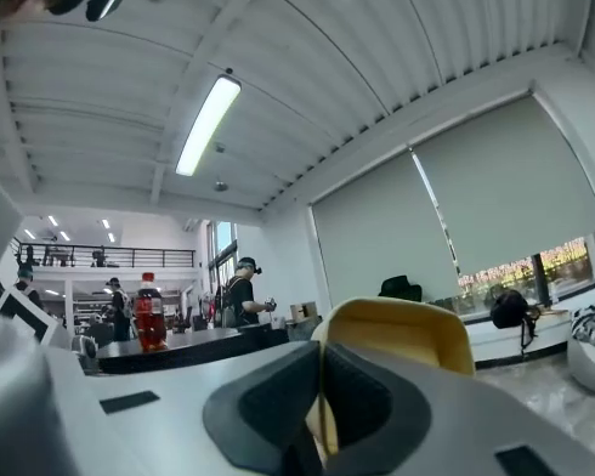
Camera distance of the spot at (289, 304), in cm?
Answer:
310.7 centimeters, roughly.
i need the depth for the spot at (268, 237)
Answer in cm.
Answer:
I'd estimate 368.8 centimeters.
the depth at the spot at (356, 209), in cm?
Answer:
251.8 centimeters, roughly.
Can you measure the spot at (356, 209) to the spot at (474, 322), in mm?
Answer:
That's roughly 2083 millimeters.
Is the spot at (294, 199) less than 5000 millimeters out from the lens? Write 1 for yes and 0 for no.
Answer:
1
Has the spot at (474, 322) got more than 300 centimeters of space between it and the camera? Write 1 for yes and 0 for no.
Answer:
0
